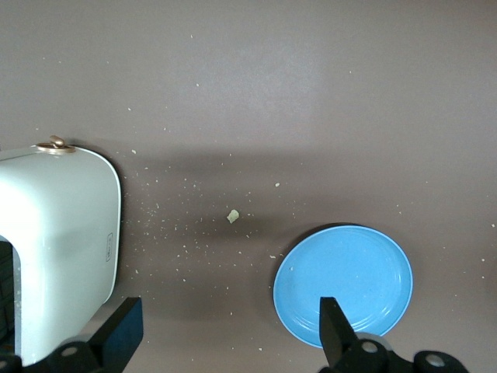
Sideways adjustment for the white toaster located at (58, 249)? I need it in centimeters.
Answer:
left by 16.6
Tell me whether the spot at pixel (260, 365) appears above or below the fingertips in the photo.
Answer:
below
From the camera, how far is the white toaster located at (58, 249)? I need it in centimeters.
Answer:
27.4
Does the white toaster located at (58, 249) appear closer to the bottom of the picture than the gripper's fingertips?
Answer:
no
